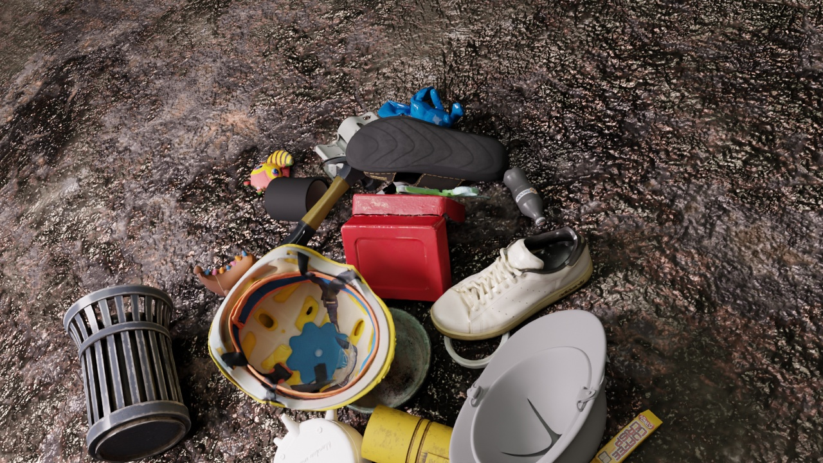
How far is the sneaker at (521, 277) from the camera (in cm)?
80.3
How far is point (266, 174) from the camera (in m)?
1.104
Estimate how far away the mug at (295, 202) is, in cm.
105.5
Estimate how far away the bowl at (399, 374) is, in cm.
85.0
